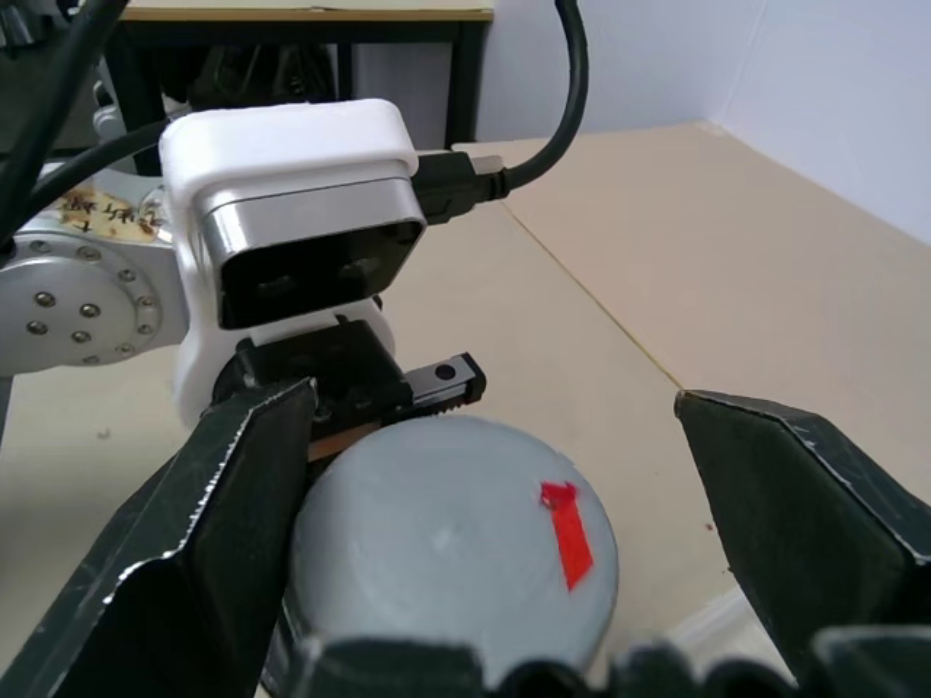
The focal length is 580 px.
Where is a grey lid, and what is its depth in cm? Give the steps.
Location: (425, 538)
Opposite edges: (305, 500), (616, 589)
Span in the image = sqrt((616 - 305)^2 + (589 - 500)^2) = 323 px
Actual span ≈ 4.8 cm
Distance from the camera = focal length * actual span / span in the image = 580 * 4.8 / 323 = 8.6 cm
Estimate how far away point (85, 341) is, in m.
0.190
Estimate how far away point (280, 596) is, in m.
0.077
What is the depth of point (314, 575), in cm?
7.9
